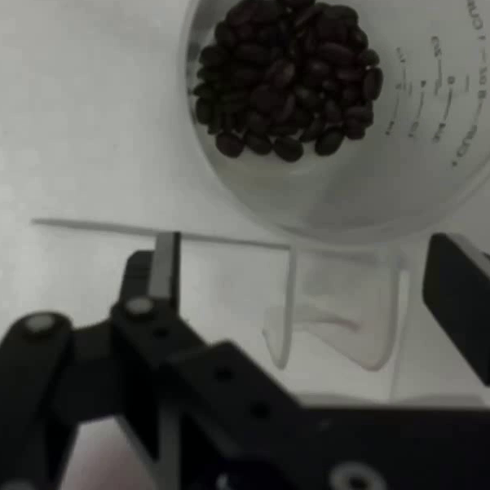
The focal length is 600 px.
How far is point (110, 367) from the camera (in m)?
0.12
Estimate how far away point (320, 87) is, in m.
0.21
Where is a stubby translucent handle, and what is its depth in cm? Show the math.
Location: (345, 287)
Edges: (277, 306), (398, 308)
Span in pixels = √((398 − 277)² + (308 − 306)²) = 121 px
Physical span ≈ 4.8 cm
Depth = focal length × physical span ÷ span in pixels = 600 × 4.8 ÷ 121 = 23.8 cm
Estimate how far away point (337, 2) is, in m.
0.21
